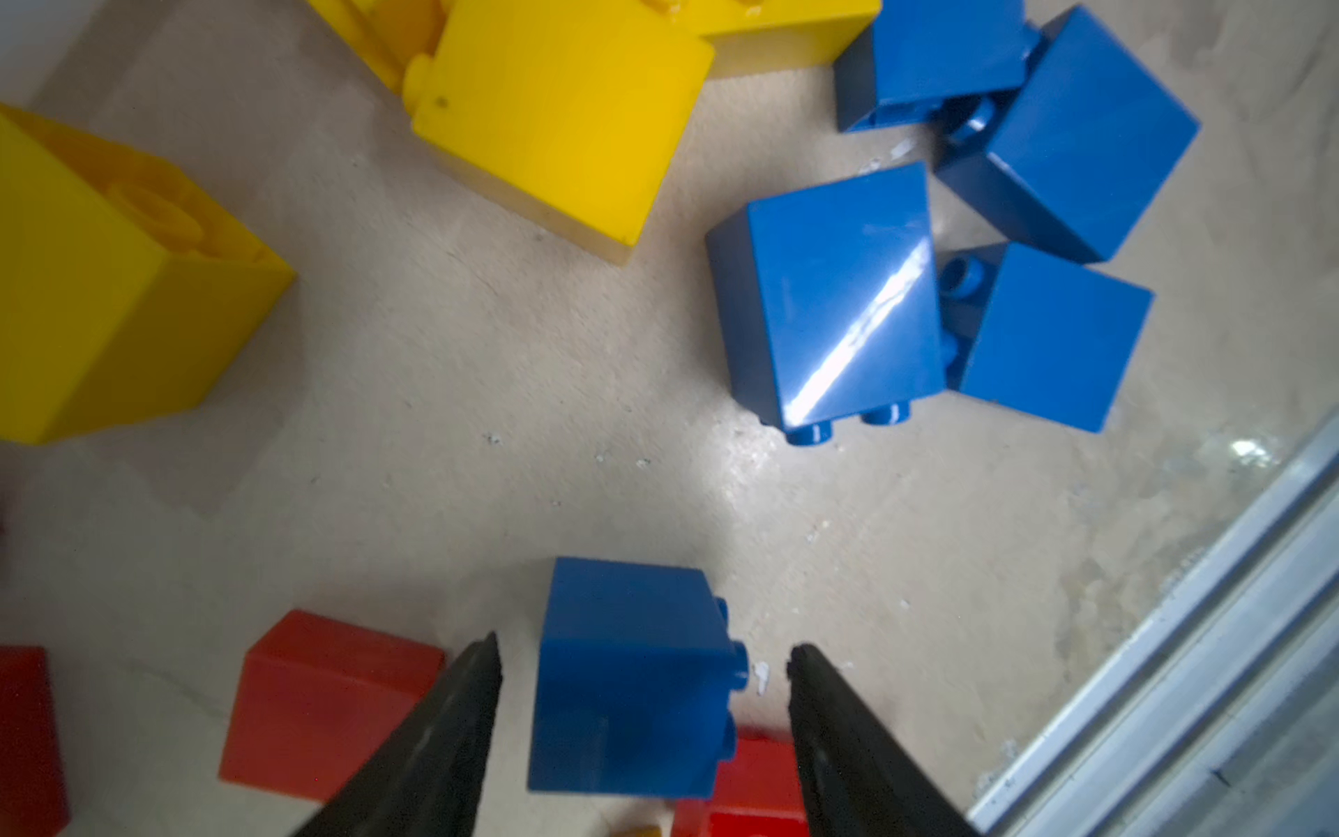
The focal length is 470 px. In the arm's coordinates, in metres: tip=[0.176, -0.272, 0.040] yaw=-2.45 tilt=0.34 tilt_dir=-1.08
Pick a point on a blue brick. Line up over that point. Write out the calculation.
Blue brick: at (629, 674)
Going straight down, the gripper lands at: (651, 672)
Error right in the picture ≈ -0.005 m
Error up in the picture ≈ 0.004 m
Picture right, in the arm's axes = (cos(yaw), sin(yaw)) = (cos(-2.45), sin(-2.45)) = (-0.770, -0.638)
Picture up, in the arm's axes = (-sin(yaw), cos(yaw)) = (0.638, -0.770)
Move = error right × picture right + error up × picture up = -0.005 × (-0.770, -0.638) + 0.004 × (0.638, -0.770) = (0.006, 0.000) m
Target = tip + move = (0.176, -0.272) + (0.006, 0.000) = (0.182, -0.272) m
Distance to move = √(0.006² + 0.000²) = 0.006 m
Lined up before the move (within 0.02 m)? 0.006 < 0.02, so yes
